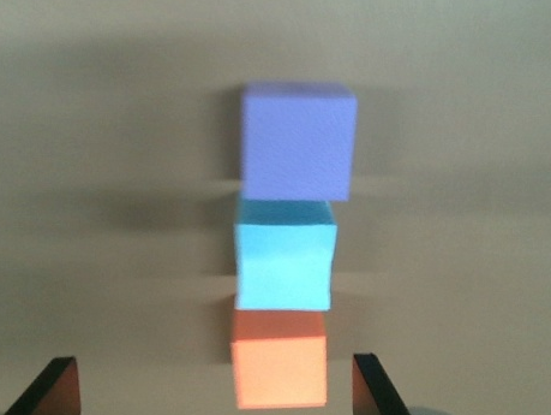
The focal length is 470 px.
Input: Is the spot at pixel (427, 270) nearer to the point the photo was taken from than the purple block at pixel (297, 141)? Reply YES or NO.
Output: NO
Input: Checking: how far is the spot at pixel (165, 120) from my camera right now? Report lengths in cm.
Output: 29.9 cm
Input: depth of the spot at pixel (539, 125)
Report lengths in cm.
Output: 30.9 cm
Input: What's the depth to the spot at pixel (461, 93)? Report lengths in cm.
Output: 29.8 cm
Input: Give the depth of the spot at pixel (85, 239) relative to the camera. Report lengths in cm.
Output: 33.3 cm
